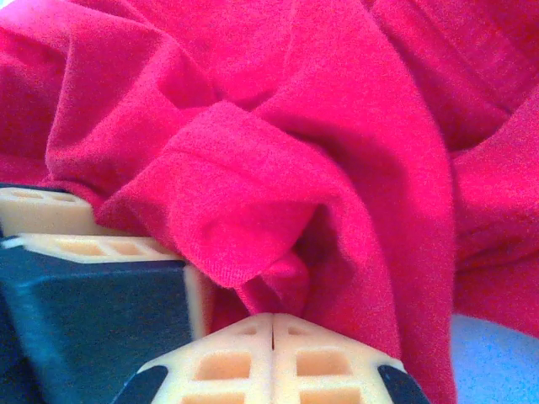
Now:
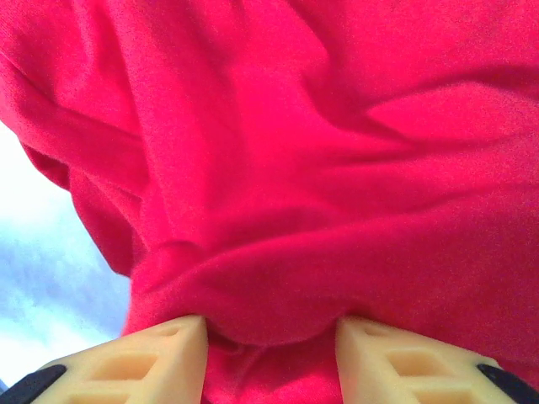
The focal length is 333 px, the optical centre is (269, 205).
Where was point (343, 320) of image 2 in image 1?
on the gripper
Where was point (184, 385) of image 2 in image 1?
on the gripper
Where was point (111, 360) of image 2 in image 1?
on the gripper
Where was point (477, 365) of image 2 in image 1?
on the gripper
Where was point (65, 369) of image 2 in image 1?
on the gripper
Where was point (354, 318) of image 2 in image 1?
on the gripper
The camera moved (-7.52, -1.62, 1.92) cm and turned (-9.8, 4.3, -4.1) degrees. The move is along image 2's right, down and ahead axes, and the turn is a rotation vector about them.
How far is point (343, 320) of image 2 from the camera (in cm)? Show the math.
Same point in image 1: it moves with the camera, so can't triangulate
Estimated depth ≈ 8.7 cm
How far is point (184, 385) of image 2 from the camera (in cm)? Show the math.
Same point in image 1: it moves with the camera, so can't triangulate
Estimated depth ≈ 7.1 cm
